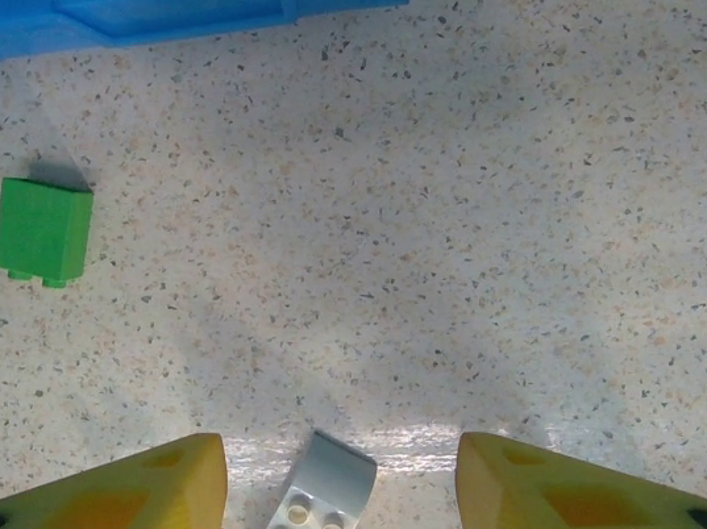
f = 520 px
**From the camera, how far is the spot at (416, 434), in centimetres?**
22.5 cm

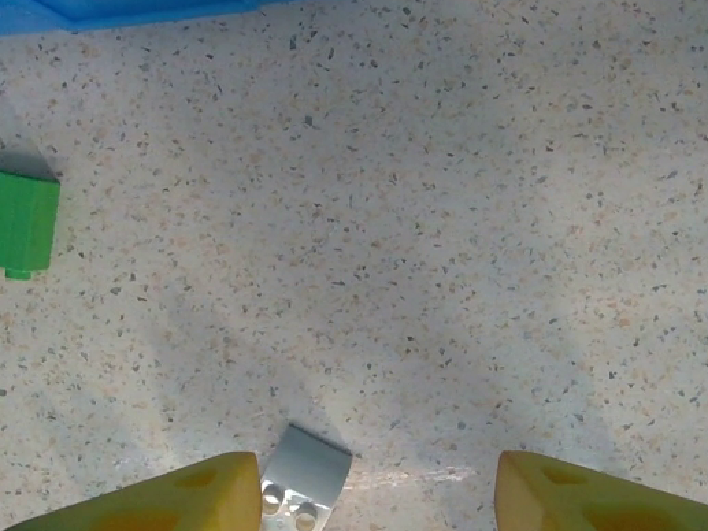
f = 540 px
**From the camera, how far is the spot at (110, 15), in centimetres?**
19.4 cm

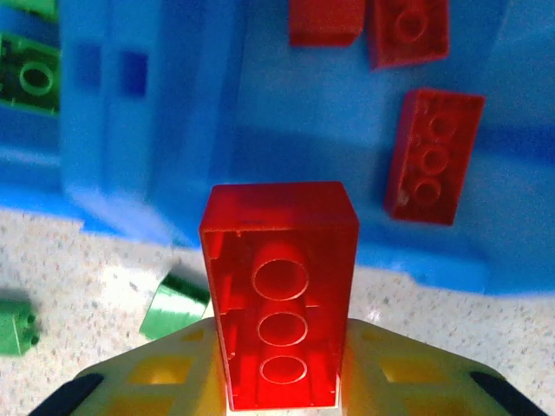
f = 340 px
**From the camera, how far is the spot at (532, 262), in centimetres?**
12.4 cm

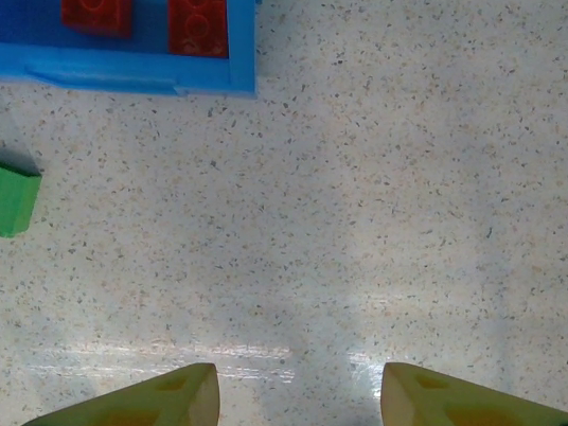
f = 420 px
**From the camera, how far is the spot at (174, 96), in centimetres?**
26.4 cm

